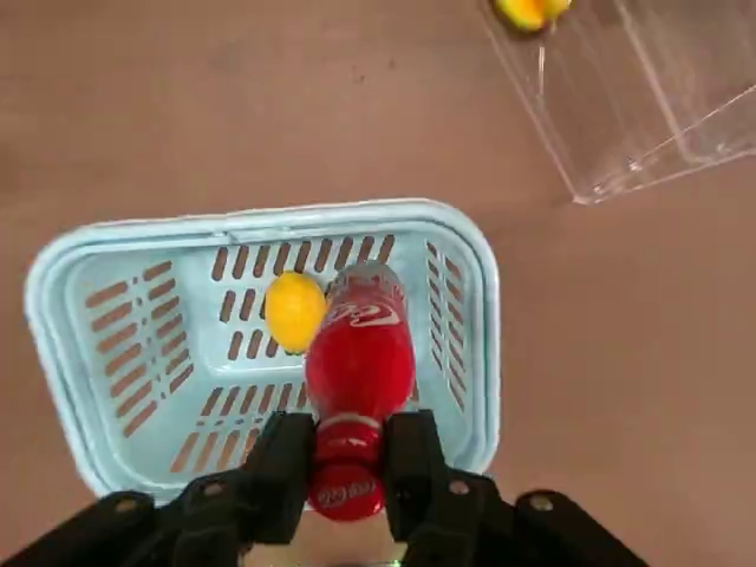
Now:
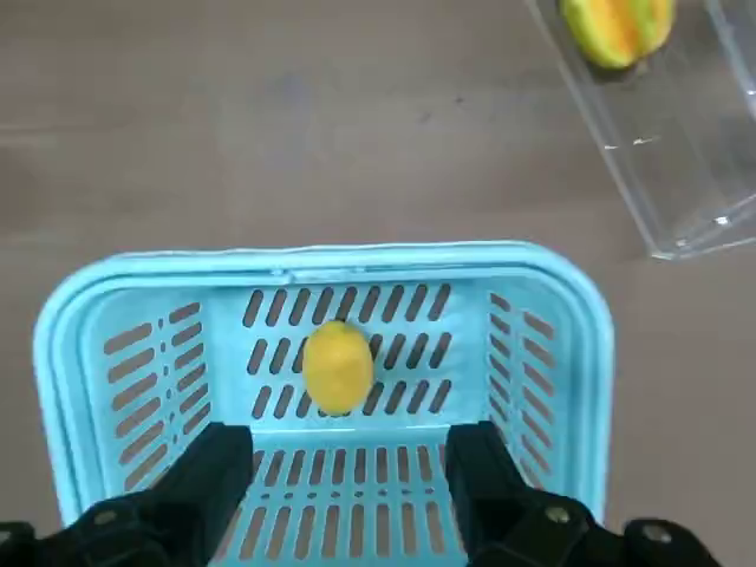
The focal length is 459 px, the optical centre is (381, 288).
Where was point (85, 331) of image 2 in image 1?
[68, 290]
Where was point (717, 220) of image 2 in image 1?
[629, 166]
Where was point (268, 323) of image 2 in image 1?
[235, 276]
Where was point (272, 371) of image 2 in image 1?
[242, 318]
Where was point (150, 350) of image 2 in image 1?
[128, 304]
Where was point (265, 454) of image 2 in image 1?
[240, 389]
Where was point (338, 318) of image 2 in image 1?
[296, 269]
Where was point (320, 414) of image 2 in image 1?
[287, 353]
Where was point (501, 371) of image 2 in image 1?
[435, 309]
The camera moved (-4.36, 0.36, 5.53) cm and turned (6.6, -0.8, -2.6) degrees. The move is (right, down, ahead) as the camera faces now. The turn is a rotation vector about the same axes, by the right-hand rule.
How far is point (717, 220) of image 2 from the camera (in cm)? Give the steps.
In image 1: (629, 166)
Lens distortion: small
With the camera's turn undone = (629, 166) rotated by (-6.6, 0.8, 2.6) degrees = (636, 232)
Shift in x = 636 - 717 = -81 px
Pixels from centre = 636 - 381 = 255 px
Depth = (focal length · move right - pixels from centre · move ahead) / shift = (459 · (-4.36) - 255 · 5.53) / (-81) = (-2001.24 - 1410.15) / (-81) = -3411.39 / (-81) = 42.1 cm
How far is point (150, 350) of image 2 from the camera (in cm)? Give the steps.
In image 1: (128, 304)
Lens distortion: small
With the camera's turn undone = (128, 304) rotated by (-6.6, 0.8, 2.6) degrees = (132, 346)
Shift in x = 132 - 150 = -18 px
Pixels from centre = 132 - 381 = -249 px
Depth = (focal length · move right - pixels from centre · move ahead) / shift = (459 · (-4.36) - (-249) · 5.53) / (-18) = (-2001.24 - (-1376.97)) / (-18) = -624.27 / (-18) = 34.7 cm
